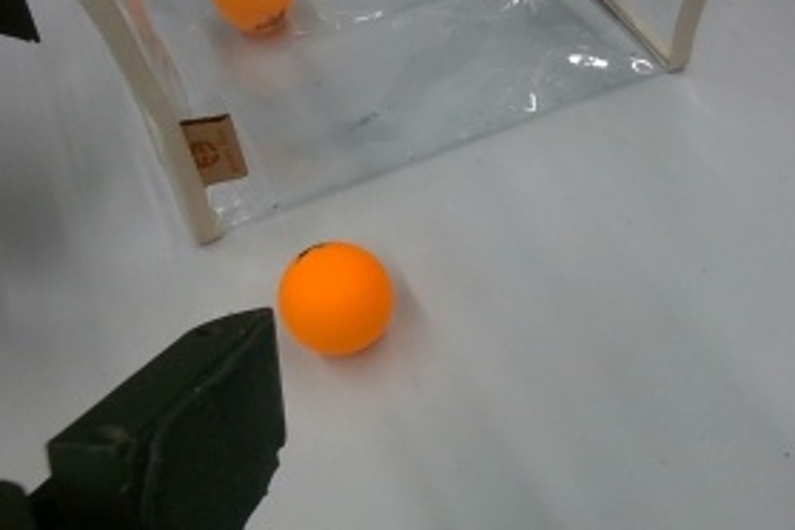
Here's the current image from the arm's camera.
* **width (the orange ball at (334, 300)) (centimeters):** 4
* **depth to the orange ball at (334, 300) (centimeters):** 20
